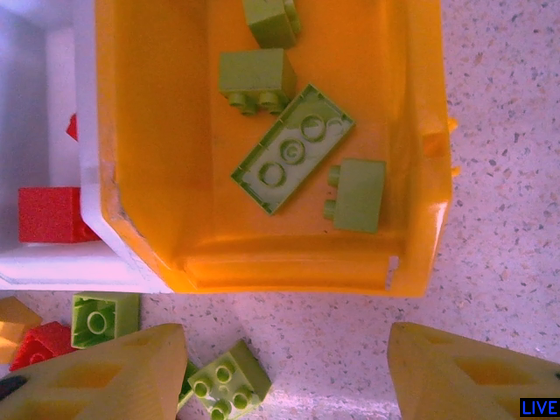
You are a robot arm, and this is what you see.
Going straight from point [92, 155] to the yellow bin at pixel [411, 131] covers 0.11 m.
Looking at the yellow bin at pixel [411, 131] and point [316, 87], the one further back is point [316, 87].
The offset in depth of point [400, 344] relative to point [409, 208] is -0.03 m.
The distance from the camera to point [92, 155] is 0.13 m.
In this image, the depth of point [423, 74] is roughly 0.10 m.
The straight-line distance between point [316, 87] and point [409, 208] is 0.09 m.
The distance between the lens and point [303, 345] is 0.19 m.
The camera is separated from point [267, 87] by 0.16 m.
